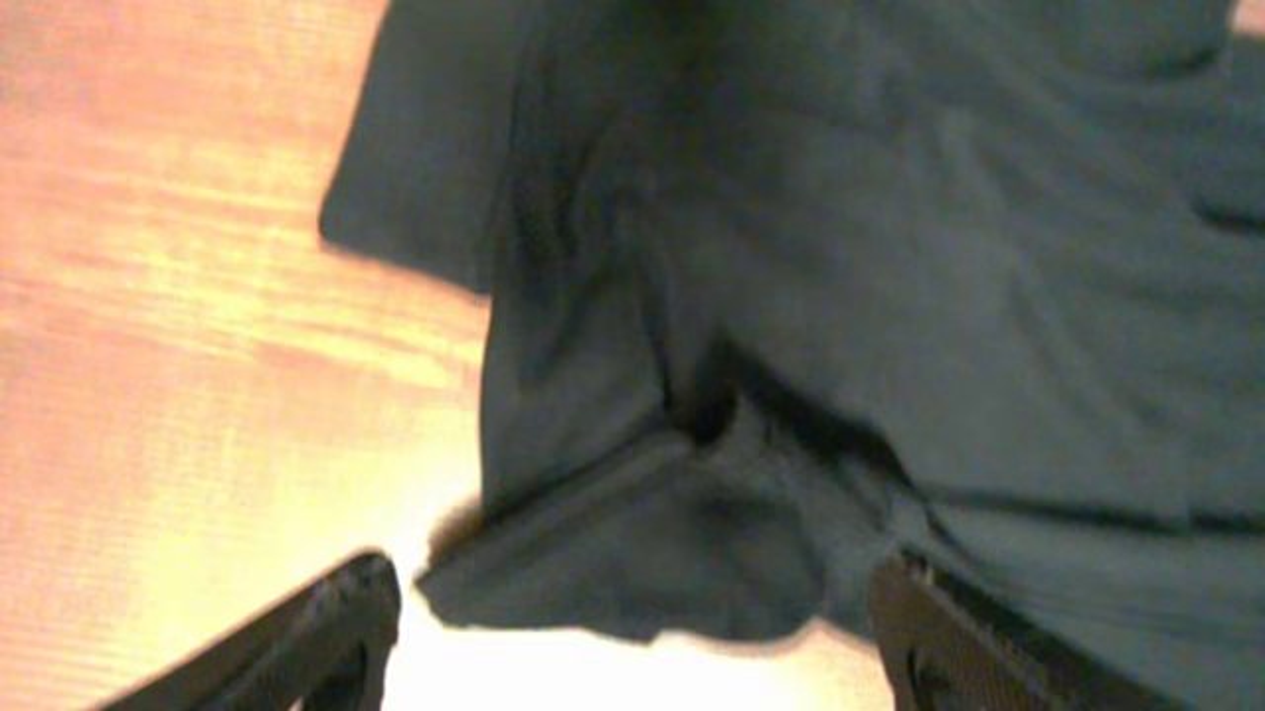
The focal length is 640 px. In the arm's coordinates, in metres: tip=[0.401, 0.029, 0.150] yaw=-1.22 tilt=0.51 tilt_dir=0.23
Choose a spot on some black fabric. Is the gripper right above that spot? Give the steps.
Black fabric: at (866, 237)
Where the gripper would land: (608, 463)
Error right in the picture: about 0.105 m
Error up in the picture: about 0.092 m
Picture right, in the arm's axes = (cos(yaw), sin(yaw)) = (cos(-1.22), sin(-1.22)) = (0.344, -0.939)
Picture up, in the arm's axes = (-sin(yaw), cos(yaw)) = (0.939, 0.344)
Move = error right * picture right + error up * picture up = 0.105 * (0.344, -0.939) + 0.092 * (0.939, 0.344) = (0.123, -0.067) m
New position = tip + move = (0.401, 0.029) + (0.123, -0.067) = (0.524, -0.038) m
Distance to move = sqrt(0.123^2 + (-0.067)^2) = 0.140 m
Lined up (within 0.02 m)? 0.140 >= 0.02, so no
